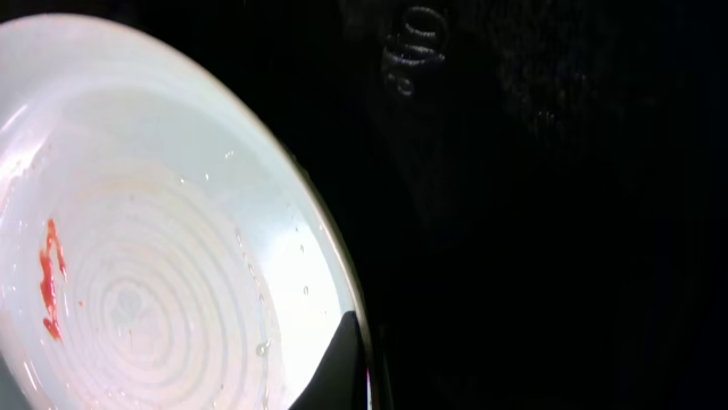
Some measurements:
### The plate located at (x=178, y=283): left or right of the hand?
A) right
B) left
B

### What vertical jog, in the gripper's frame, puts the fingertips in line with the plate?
up: 0.1 cm

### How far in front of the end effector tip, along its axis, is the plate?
2.2 cm

